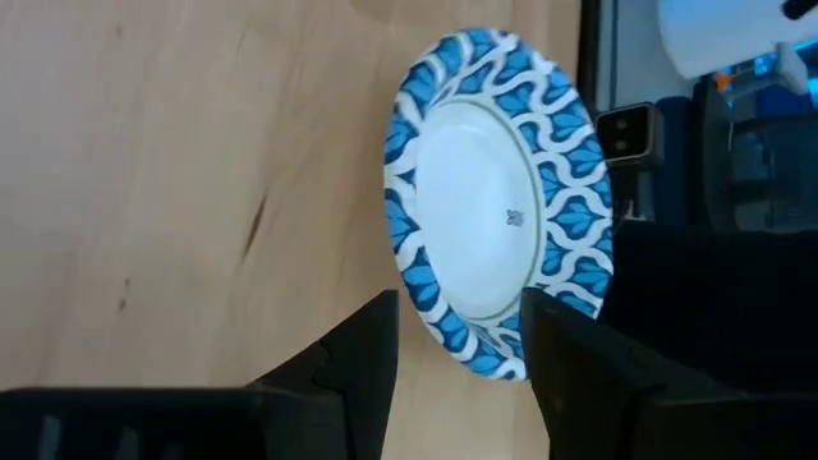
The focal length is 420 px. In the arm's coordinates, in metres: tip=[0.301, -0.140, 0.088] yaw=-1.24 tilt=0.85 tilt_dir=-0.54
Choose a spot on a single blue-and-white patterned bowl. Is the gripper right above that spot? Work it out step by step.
Single blue-and-white patterned bowl: at (492, 237)
Where the gripper would land: (290, 303)
Gap right in the image: about 0.133 m
Gap up in the image: about 0.041 m
Image right, in the arm's axes = (cos(yaw), sin(yaw)) = (cos(-1.24), sin(-1.24)) = (0.325, -0.946)
Image up, in the arm's axes = (-sin(yaw), cos(yaw)) = (0.946, 0.325)
Move = gap right * image right + gap up * image up = 0.133 * (0.325, -0.946) + 0.041 * (0.946, 0.325) = (0.082, -0.112) m
Target = tip + move = (0.301, -0.140) + (0.082, -0.112) = (0.383, -0.252) m
Distance to move = sqrt(0.082^2 + (-0.112)^2) = 0.139 m
Lined up (within 0.02 m)? 0.139 >= 0.02, so no
